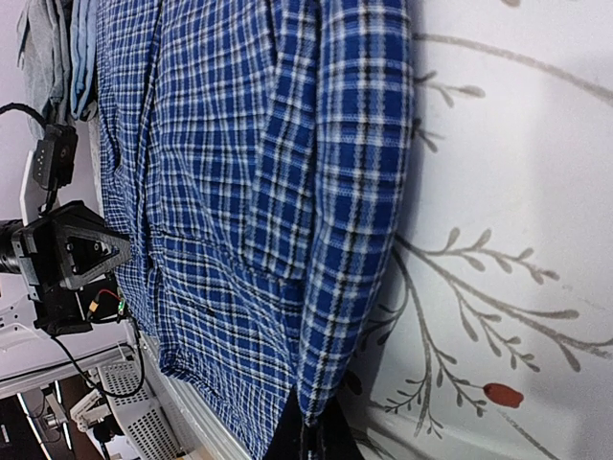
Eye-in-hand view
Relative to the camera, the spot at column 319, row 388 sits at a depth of seven centimetres.
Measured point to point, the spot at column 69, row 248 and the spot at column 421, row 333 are twenty-eight centimetres apart.
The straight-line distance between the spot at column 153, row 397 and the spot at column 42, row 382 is twenty-nine centimetres.
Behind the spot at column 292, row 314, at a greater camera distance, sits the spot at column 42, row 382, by forty-six centimetres.
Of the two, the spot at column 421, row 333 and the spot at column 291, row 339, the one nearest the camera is the spot at column 421, row 333.
